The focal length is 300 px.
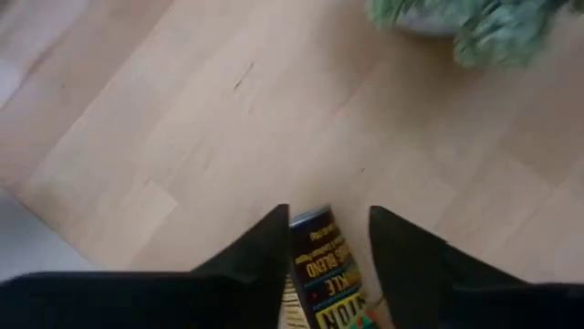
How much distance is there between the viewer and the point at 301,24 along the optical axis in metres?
0.21

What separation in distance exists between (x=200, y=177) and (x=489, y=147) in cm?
19.8

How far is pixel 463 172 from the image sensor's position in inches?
7.80

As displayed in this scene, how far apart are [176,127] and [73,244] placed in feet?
0.35

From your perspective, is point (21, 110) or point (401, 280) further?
point (21, 110)

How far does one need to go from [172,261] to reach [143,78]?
130 mm

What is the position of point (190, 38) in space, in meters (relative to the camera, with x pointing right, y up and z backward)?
(-0.074, 0.091, -0.209)

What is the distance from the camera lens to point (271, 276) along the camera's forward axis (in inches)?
2.89

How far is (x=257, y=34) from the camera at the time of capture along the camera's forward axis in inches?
8.18

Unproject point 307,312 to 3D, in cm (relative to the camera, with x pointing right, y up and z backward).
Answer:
(0.7, -7.2, -14.8)

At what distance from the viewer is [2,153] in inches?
8.16

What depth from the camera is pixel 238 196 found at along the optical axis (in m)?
0.20

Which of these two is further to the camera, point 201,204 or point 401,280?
point 201,204

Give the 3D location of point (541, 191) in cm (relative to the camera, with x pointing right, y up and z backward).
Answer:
(16.6, -1.6, -19.6)

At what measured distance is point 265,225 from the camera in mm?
84

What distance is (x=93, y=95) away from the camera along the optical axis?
20.8cm

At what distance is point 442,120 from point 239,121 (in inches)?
5.46

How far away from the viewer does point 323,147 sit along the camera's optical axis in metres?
0.20

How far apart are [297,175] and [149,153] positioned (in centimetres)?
10.4

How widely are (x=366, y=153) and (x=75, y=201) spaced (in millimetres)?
204
